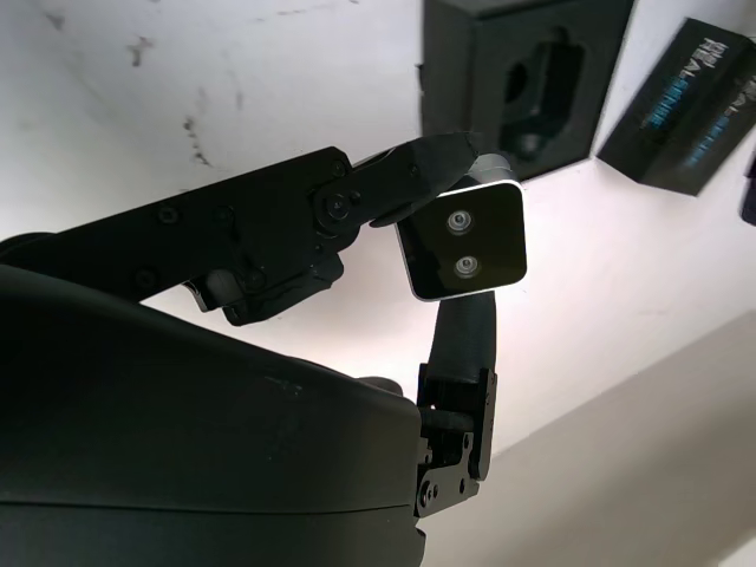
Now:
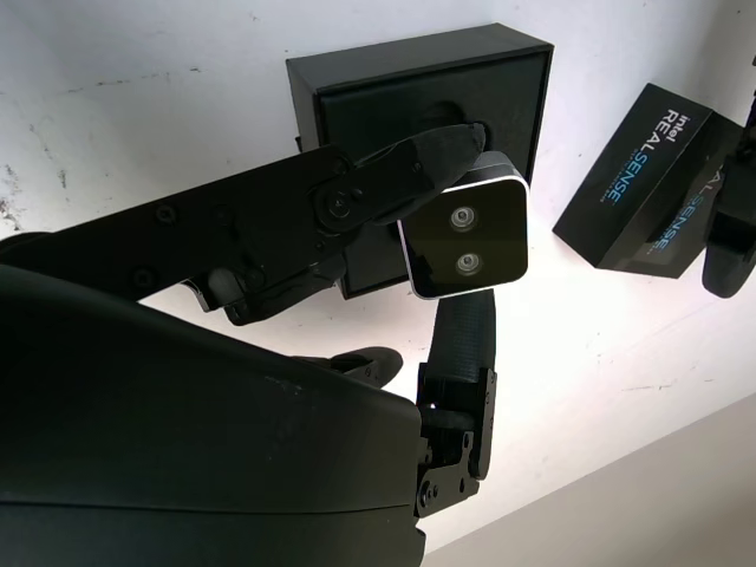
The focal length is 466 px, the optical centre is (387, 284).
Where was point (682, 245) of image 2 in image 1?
[707, 163]
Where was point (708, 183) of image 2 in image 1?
[732, 105]
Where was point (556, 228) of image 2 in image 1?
[601, 153]
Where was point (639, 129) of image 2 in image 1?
[680, 57]
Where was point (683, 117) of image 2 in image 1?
[720, 45]
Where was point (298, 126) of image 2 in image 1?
[422, 54]
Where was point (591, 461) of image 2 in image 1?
[596, 385]
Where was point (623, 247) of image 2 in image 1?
[660, 166]
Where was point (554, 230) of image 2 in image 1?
[599, 156]
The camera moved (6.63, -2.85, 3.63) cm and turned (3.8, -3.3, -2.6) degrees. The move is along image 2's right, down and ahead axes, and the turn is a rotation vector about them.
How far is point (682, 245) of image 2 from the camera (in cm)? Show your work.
Match in image 1: (707, 163)
Lens distortion: small
With the camera's turn undone = (707, 163) rotated by (-3.8, 3.3, 2.6) degrees = (748, 207)
Shift in x = 748 - 682 = 66 px
Pixels from centre = 748 - 387 = 361 px
Depth = (focal length * move right - pixels from centre * move ahead) / shift = (466 * 6.63 - 361 * 3.63) / 66 = (3089.58 - 1310.43) / 66 = 1779.15 / 66 = 27.0 cm
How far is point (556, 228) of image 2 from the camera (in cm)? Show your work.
Match in image 1: (601, 153)
Lens distortion: small
With the camera's turn undone = (601, 153) rotated by (-3.8, 3.3, 2.6) degrees = (636, 193)
Shift in x = 636 - 556 = 80 px
Pixels from centre = 636 - 387 = 249 px
Depth = (focal length * move right - pixels from centre * move ahead) / shift = (466 * 6.63 - 249 * 3.63) / 80 = (3089.58 - 903.87) / 80 = 2185.71 / 80 = 27.3 cm
